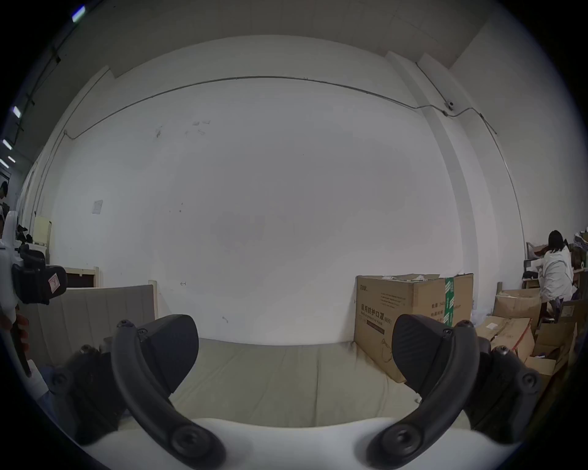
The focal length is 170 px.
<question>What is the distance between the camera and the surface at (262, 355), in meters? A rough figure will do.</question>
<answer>0.88 m.</answer>
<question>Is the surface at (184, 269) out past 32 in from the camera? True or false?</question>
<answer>True.</answer>
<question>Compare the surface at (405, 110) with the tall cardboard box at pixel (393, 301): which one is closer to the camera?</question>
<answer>The tall cardboard box at pixel (393, 301).</answer>
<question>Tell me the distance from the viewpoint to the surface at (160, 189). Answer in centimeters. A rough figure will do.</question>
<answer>118 cm.</answer>
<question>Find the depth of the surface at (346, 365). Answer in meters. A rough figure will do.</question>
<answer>0.76 m.</answer>
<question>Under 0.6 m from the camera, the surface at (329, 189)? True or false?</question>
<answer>False.</answer>
